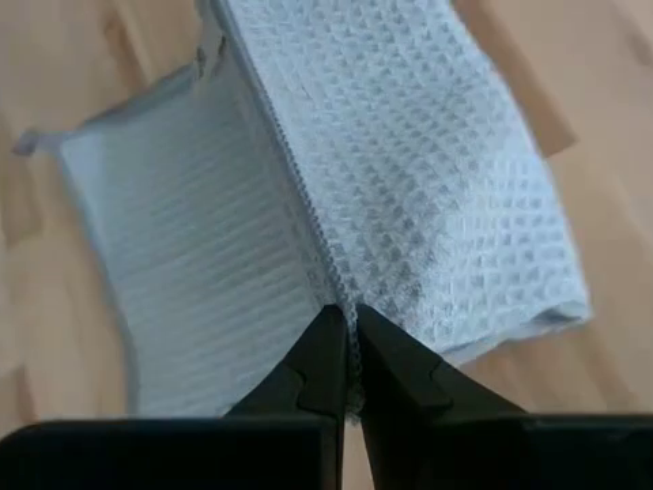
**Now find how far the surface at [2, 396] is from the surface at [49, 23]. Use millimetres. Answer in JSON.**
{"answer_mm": 224}

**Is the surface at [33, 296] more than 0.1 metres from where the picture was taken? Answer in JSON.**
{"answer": true}

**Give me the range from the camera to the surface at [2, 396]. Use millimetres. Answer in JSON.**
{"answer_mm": 233}

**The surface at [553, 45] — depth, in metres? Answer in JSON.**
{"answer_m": 0.196}

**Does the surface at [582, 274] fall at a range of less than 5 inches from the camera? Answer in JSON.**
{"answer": false}

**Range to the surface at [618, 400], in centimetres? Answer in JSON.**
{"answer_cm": 17.2}

